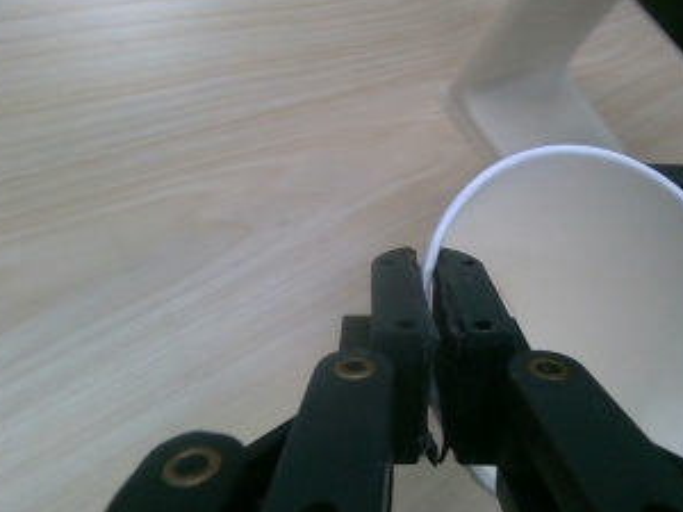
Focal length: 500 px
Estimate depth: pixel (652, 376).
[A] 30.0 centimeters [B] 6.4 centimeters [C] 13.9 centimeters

[C] 13.9 centimeters

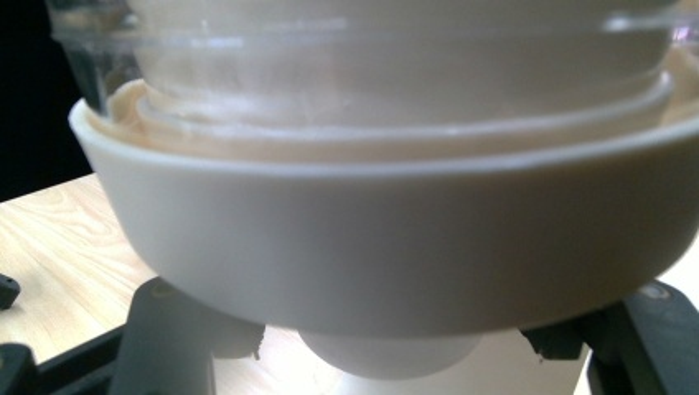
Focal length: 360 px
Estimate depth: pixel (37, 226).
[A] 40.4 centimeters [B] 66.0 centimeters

[A] 40.4 centimeters

